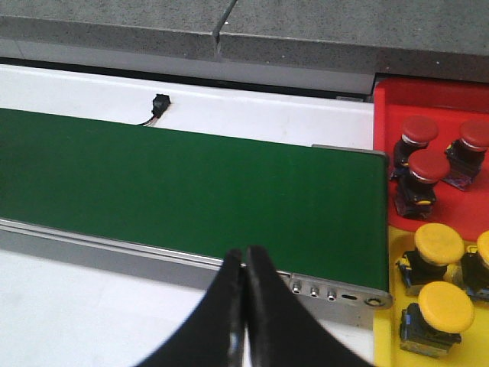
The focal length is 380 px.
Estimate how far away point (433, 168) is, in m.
0.36
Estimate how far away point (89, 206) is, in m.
0.37
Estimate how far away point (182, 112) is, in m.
0.56
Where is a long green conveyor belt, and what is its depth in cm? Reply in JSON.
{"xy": [202, 194], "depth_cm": 37.0}
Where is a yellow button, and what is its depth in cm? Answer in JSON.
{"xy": [445, 306], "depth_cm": 27.6}
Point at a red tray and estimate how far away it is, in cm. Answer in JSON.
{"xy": [451, 102], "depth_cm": 51.7}
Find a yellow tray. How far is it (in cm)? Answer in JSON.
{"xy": [471, 353], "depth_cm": 32.3}
